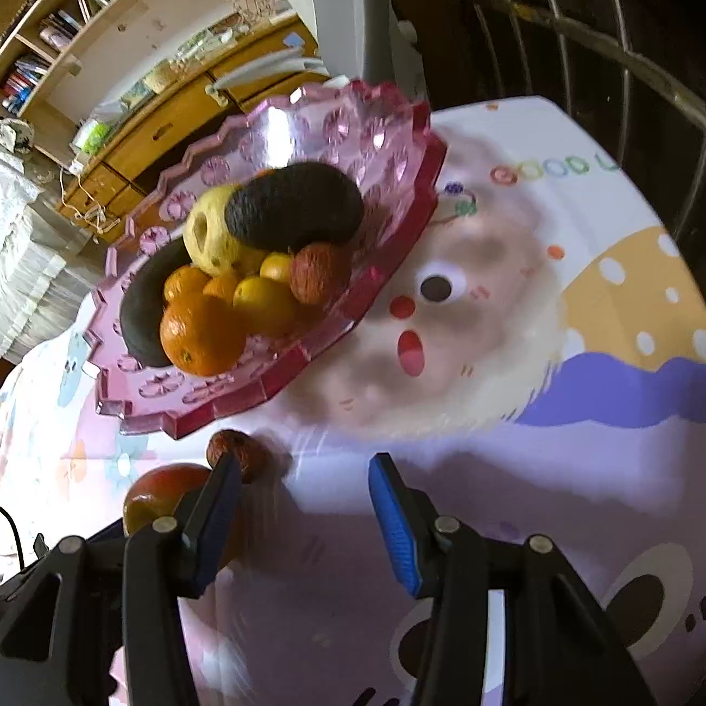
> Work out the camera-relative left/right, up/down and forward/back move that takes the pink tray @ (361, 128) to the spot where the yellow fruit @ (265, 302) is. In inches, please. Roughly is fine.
left by 2; down by 5; back by 0
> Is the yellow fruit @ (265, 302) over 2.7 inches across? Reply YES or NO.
NO
